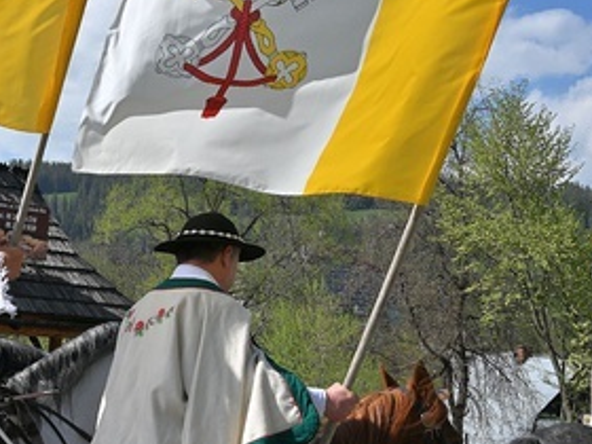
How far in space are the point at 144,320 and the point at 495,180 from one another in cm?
3263

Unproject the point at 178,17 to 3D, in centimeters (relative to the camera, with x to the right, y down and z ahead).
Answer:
(-54, -95, 640)

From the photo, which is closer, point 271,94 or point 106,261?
point 271,94

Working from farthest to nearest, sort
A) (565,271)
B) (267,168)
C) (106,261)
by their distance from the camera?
(106,261) → (565,271) → (267,168)

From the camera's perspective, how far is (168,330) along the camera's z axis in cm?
488

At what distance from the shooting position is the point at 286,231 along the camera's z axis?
42.0 m

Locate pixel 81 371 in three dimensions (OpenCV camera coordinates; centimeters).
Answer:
(-100, 70, 645)

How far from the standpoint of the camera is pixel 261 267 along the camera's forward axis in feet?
138

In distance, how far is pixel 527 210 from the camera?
36164 mm

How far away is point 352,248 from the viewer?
42.4 metres

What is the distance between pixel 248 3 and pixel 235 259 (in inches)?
68.4

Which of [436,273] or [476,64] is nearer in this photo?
[476,64]

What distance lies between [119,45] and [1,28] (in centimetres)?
58

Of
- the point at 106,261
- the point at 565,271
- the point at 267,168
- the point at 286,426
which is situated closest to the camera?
the point at 286,426

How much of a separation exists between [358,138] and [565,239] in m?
29.8

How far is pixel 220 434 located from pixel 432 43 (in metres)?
2.40

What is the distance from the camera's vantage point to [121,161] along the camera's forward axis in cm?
628

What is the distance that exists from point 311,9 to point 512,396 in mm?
35157

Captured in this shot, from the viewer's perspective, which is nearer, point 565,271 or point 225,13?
point 225,13

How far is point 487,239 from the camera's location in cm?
3614

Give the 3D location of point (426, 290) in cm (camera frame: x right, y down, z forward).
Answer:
(357, 190, 3945)

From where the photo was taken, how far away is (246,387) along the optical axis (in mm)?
4849

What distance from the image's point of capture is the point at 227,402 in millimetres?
4814
